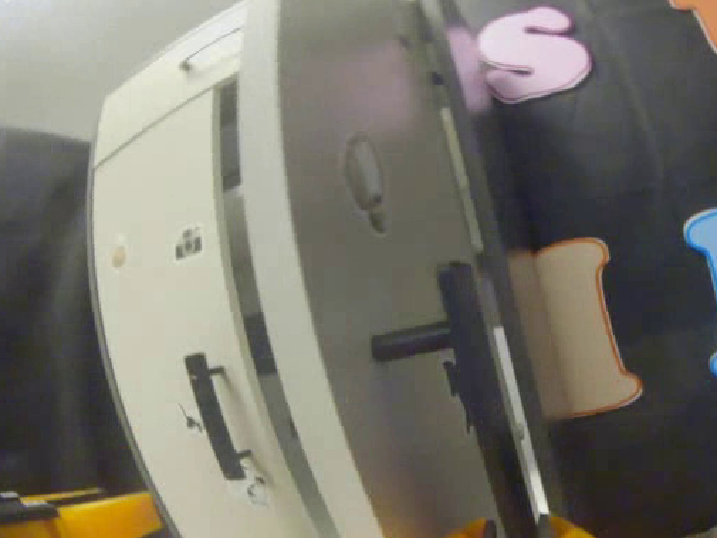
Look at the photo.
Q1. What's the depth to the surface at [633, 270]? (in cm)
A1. 57.1 centimeters

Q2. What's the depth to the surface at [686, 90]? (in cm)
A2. 52.5 centimeters

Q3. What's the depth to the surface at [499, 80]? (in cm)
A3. 68.3 centimeters

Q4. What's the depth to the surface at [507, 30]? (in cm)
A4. 68.2 centimeters

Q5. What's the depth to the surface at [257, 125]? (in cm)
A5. 14.3 centimeters

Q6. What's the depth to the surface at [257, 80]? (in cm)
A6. 14.6 centimeters

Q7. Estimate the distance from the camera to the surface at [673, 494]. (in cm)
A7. 53.7 centimeters

